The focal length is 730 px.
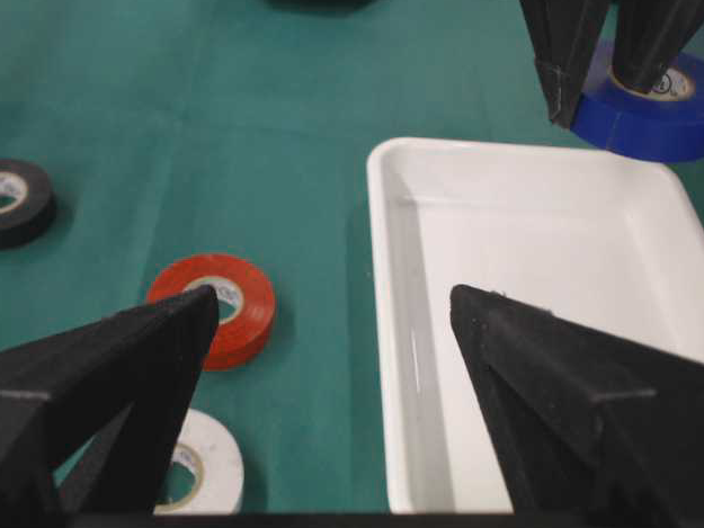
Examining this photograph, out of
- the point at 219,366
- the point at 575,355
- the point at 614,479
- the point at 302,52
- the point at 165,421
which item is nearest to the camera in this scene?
the point at 614,479

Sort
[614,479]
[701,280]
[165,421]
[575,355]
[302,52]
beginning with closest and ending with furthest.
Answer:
[614,479] → [575,355] → [165,421] → [701,280] → [302,52]

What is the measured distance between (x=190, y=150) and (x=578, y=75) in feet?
1.030

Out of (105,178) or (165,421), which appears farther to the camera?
(105,178)

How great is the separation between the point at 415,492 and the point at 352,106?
329 mm

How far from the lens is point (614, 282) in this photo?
1.622 feet

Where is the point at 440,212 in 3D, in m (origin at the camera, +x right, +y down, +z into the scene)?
(0.063, -0.037, 0.517)

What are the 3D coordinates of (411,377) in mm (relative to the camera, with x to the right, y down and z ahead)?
(35, 66, 423)

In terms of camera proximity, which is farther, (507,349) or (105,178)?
(105,178)

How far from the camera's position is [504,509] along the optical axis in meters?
0.378

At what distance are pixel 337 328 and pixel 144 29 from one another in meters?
0.340

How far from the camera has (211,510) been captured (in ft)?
1.110

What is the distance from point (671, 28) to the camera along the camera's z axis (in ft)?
0.956

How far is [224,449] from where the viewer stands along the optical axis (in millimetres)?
362

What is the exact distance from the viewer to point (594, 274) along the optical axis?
497 mm

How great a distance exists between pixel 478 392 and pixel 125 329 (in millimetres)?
67

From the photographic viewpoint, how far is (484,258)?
49.4cm

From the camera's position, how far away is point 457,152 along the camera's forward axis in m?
0.501

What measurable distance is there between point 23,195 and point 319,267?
0.629 ft

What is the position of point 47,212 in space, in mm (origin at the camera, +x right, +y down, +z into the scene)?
(-192, -33, 461)

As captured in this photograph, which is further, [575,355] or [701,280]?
[701,280]

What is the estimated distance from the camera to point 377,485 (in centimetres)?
37.9

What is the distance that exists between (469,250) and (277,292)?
0.445 feet
